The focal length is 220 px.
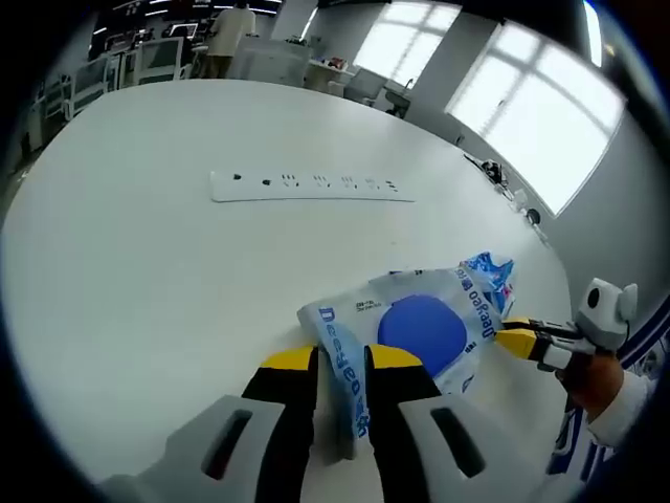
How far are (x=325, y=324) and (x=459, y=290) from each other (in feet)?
0.539

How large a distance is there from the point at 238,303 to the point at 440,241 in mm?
270

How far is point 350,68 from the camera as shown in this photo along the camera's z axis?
3201mm

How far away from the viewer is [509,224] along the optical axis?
1.977ft

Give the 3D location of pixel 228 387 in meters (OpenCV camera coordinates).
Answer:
(-0.068, 0.083, 0.100)

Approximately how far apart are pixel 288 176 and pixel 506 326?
12.67 inches

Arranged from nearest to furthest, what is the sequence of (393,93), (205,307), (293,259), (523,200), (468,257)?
(205,307)
(293,259)
(468,257)
(523,200)
(393,93)

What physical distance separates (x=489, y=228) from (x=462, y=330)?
1.227 ft

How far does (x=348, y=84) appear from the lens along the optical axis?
2290mm

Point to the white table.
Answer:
[147, 272]

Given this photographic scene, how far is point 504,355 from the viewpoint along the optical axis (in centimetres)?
20.6

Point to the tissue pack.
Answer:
[490,275]

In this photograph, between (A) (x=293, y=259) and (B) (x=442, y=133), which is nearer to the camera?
(A) (x=293, y=259)

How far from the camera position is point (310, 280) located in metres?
0.174

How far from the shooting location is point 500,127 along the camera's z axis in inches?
63.64

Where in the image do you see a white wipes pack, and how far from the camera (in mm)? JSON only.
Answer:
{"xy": [419, 325], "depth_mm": 170}

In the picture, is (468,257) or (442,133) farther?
(442,133)

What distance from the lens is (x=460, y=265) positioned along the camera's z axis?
268 millimetres

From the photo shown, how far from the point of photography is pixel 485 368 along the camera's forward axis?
18.2 centimetres

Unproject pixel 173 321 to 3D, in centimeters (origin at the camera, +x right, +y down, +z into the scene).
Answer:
(-11.0, 4.7, 10.7)

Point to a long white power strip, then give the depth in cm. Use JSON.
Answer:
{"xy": [309, 187], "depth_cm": 25.0}
